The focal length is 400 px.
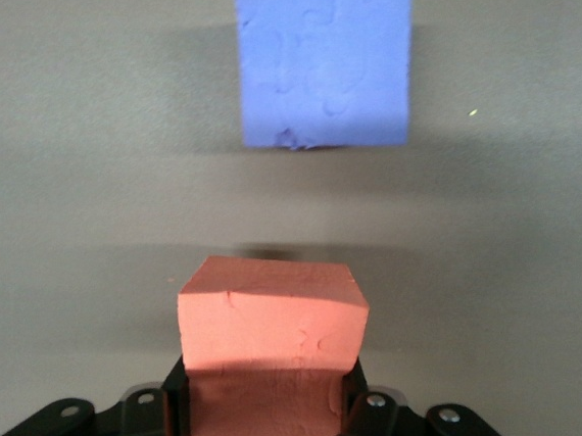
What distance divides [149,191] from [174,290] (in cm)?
5.7

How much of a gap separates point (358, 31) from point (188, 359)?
128 mm

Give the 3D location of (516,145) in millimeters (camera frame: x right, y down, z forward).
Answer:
(117, -38, 204)

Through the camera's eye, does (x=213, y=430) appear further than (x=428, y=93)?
No

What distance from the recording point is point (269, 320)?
0.401 ft

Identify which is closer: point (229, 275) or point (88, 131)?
point (229, 275)

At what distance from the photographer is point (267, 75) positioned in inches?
5.72

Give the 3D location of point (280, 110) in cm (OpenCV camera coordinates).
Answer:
(-0.4, -4.0, 14.8)

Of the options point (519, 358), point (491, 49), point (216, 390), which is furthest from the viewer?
point (519, 358)

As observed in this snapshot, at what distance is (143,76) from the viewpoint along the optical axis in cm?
19.9

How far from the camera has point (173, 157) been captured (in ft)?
0.680

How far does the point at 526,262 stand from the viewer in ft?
0.713

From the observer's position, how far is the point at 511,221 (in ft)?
0.697

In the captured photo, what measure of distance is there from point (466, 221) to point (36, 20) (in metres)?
0.239

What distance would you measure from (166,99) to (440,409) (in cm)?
18.0

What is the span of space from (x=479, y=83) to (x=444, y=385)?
172 mm

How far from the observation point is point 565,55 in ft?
0.641

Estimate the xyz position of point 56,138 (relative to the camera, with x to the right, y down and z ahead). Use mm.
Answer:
(-121, -41, 206)

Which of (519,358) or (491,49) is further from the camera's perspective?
(519,358)

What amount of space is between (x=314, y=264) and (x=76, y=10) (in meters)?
0.167

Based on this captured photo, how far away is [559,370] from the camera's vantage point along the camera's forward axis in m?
0.231

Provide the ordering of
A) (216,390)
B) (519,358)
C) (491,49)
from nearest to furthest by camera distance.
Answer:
(216,390), (491,49), (519,358)

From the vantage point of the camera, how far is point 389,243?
216 mm
